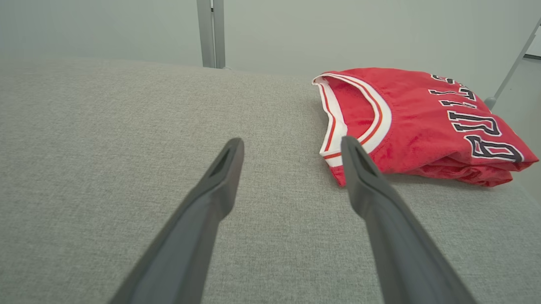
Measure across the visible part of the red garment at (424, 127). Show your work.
Real size ≈ 20.4 cm
Edge pixels: (327, 127), (509, 127)
Apparent size = 509 − 327 = 182 px
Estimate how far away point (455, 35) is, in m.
0.732
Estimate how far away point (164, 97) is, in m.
0.340
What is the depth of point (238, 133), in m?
0.293
